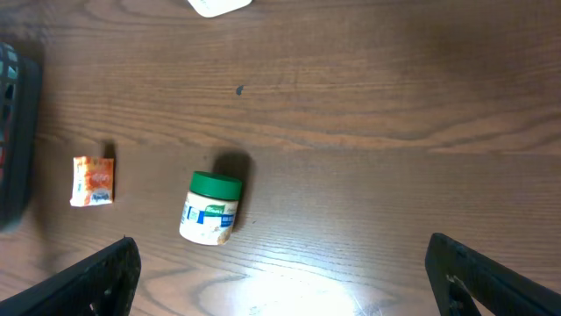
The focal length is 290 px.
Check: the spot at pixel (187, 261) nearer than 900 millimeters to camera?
yes
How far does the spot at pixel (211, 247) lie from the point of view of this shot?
413 millimeters
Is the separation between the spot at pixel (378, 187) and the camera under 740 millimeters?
yes
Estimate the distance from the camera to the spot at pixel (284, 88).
399 millimeters
